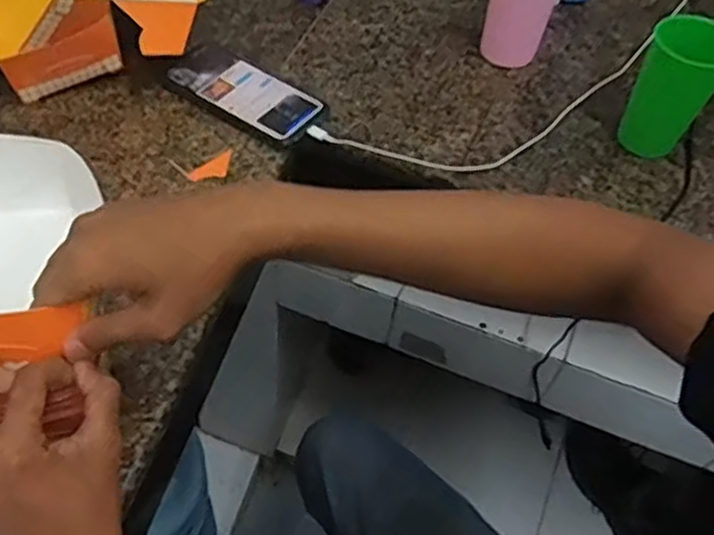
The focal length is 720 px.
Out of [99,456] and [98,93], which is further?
[98,93]

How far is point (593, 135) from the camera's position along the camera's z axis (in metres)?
0.764

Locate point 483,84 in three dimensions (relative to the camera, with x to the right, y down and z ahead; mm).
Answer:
(129, -189, 801)

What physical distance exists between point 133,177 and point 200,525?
0.731 m

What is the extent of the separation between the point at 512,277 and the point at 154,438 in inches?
10.76

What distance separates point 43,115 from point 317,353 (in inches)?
27.00

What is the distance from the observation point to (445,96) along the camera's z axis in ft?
2.559

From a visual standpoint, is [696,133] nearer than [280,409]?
Yes

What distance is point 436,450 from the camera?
131.6cm

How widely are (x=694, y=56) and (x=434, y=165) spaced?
0.225 m

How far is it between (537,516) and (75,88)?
3.307ft

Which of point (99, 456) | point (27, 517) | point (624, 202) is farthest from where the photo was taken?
point (624, 202)

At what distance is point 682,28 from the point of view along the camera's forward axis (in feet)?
2.222

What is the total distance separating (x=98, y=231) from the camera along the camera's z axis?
1.225ft

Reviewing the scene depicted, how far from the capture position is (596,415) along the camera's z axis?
866 millimetres

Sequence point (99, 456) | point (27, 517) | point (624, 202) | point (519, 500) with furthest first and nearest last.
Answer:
point (519, 500)
point (624, 202)
point (99, 456)
point (27, 517)

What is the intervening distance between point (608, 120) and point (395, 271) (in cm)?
43.9

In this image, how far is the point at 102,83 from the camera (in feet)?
2.467

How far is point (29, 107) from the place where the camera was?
2.344ft

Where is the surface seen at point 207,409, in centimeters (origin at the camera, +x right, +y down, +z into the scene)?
(-27.4, 26.1, 128.7)

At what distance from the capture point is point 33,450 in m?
0.352

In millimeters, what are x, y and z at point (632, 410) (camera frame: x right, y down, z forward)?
(307, 163, 833)

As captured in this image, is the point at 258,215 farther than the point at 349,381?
No
